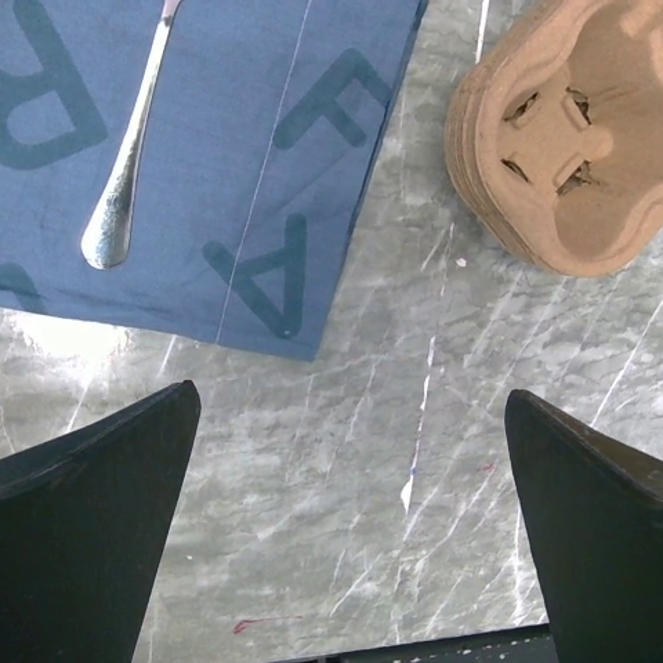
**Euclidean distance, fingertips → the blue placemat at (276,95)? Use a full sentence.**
Measured at the fingertips, my distance to the blue placemat is 6.2 in.

